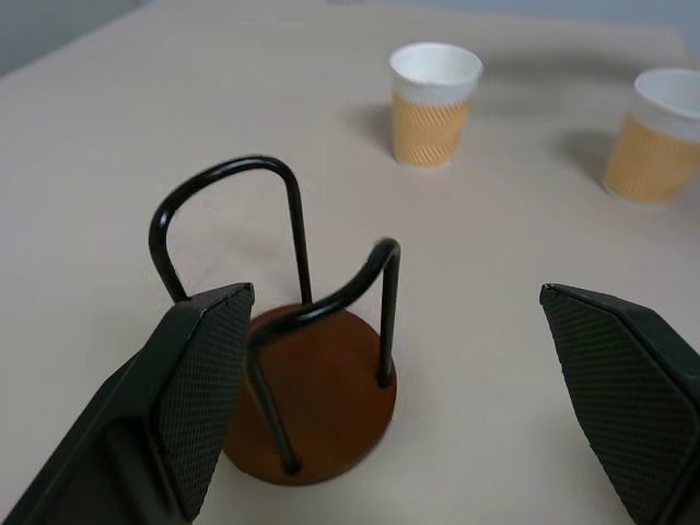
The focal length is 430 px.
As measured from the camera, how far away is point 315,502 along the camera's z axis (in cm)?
20.1

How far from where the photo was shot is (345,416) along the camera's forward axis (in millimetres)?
219

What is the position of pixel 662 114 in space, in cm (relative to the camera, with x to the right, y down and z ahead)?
(22.3, -10.7, 30.3)

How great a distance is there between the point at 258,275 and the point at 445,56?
0.777 ft

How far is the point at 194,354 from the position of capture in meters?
0.070

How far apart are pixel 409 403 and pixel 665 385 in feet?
0.592

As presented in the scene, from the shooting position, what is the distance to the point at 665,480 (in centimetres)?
6.3

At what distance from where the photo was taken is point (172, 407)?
0.063 m

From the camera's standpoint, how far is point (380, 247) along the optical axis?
0.147 m

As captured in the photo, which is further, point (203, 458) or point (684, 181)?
point (684, 181)

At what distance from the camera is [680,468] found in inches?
2.38

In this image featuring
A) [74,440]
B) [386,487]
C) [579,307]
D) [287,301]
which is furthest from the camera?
[287,301]

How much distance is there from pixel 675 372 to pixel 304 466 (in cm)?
17.6

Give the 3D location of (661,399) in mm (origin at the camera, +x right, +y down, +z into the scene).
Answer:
(47, 21, 64)

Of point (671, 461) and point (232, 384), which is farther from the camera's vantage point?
point (232, 384)

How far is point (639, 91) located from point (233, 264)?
12.78 inches

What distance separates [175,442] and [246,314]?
4.1 cm

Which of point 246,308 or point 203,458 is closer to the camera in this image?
point 203,458

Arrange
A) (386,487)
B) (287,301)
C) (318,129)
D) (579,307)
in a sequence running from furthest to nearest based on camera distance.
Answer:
(318,129) > (287,301) > (386,487) > (579,307)

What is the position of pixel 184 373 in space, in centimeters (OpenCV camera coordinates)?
(-2.6, 1.7, 6.7)

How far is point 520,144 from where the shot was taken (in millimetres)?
397

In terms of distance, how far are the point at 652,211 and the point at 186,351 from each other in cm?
37.9

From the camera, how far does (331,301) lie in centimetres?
13.2
